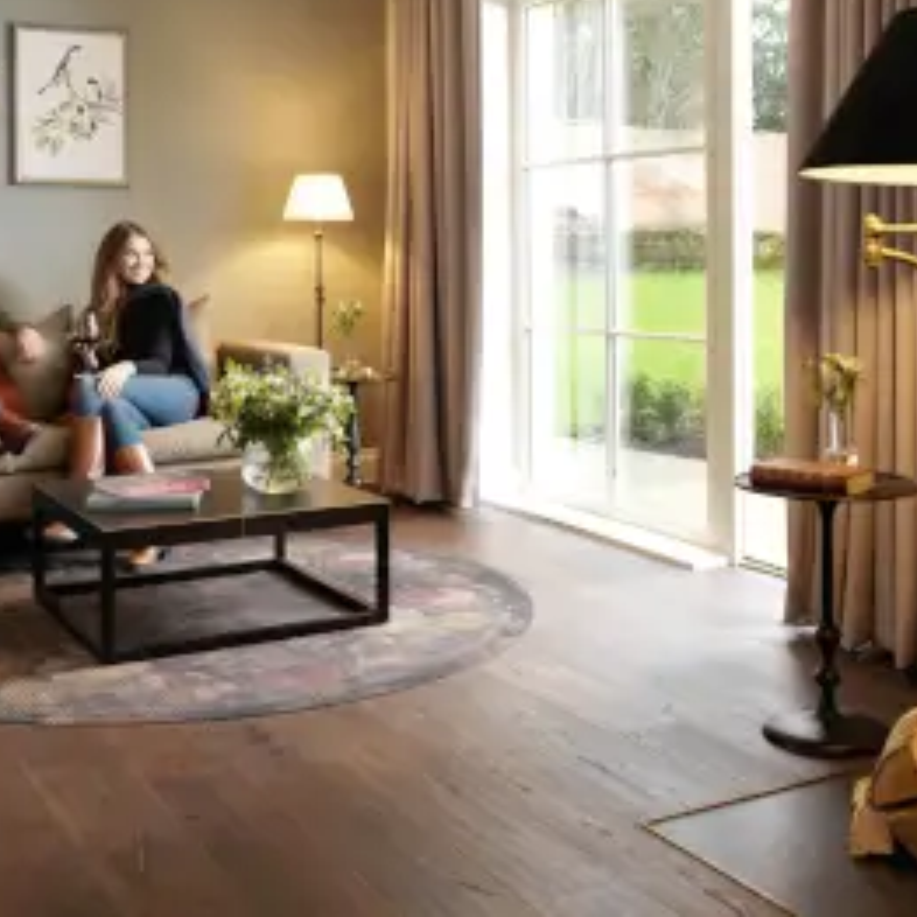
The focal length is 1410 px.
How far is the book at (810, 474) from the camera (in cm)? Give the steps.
Endpoints: (746, 473), (874, 481)
Physical span ≈ 27.1 cm
Span in pixels = √((874 - 746)² + (481 - 473)²) = 128 px
Distance from the camera = focal length · physical span / span in pixels = 1410 · 27.1 / 128 = 298.5 cm
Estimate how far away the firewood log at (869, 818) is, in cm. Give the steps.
Endpoints: (865, 775), (871, 857)
Physical span ≈ 14.3 cm
Span in pixels = √((871 - 865)² + (857 - 775)²) = 82 px
Distance from the camera = focal length · physical span / span in pixels = 1410 · 14.3 / 82 = 245.9 cm
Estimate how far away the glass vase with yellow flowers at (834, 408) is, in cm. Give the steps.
Endpoints: (838, 352), (835, 462)
Physical span ≈ 23.6 cm
Span in pixels = √((838 - 835)² + (462 - 352)²) = 110 px
Distance from the camera = focal length · physical span / span in pixels = 1410 · 23.6 / 110 = 302.5 cm
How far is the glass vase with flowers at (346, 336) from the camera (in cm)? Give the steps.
Endpoints: (349, 299), (342, 369)
Physical span ≈ 29.3 cm
Span in pixels = √((349 - 342)² + (369 - 299)²) = 70 px
Distance from the camera = focal length · physical span / span in pixels = 1410 · 29.3 / 70 = 590.2 cm
